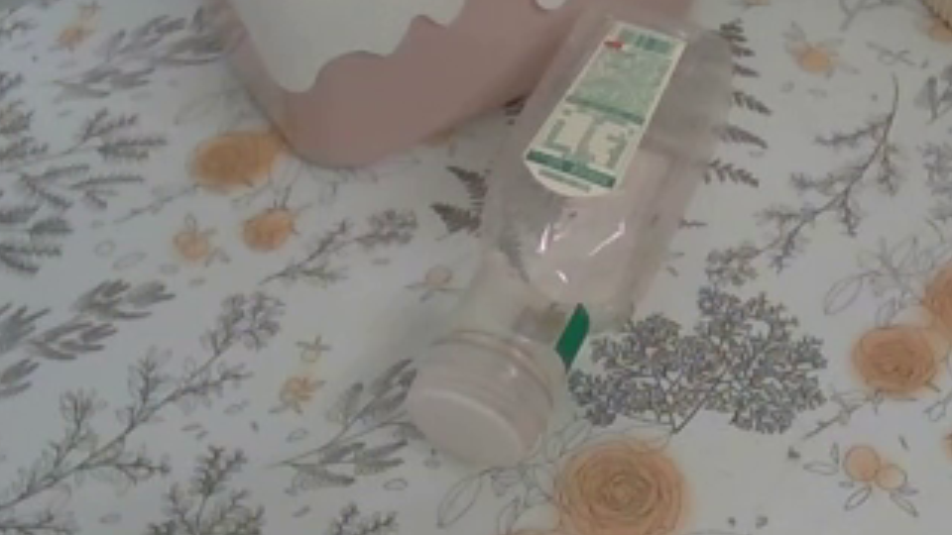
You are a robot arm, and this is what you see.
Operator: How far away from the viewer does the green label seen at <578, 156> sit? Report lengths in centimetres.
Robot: The camera is 36.3 centimetres from the green label seen at <578, 156>.
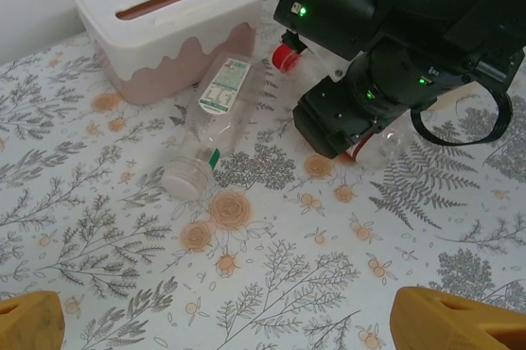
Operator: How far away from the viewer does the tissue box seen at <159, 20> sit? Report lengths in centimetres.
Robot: The camera is 38.2 centimetres from the tissue box seen at <159, 20>.
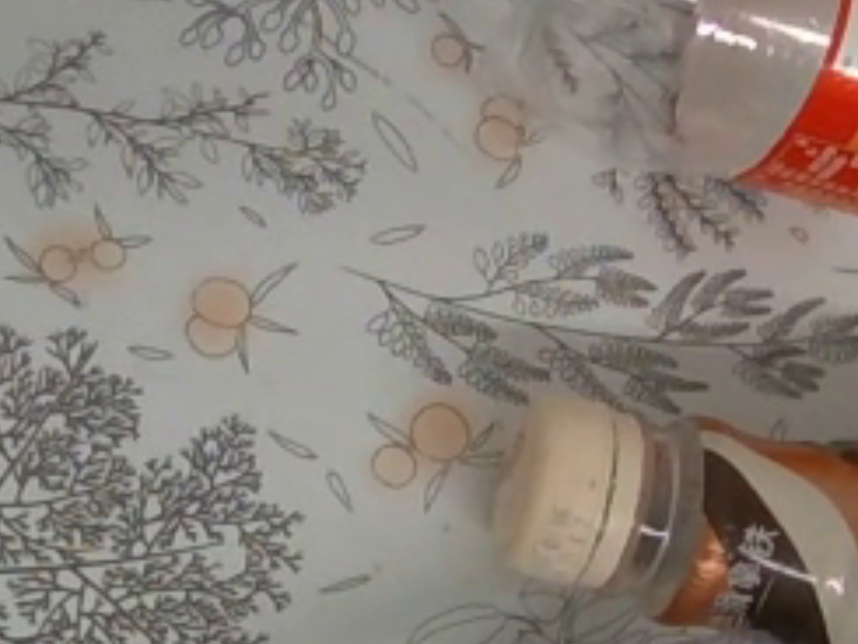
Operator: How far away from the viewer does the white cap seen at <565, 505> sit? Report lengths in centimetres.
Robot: The camera is 23.2 centimetres from the white cap seen at <565, 505>.
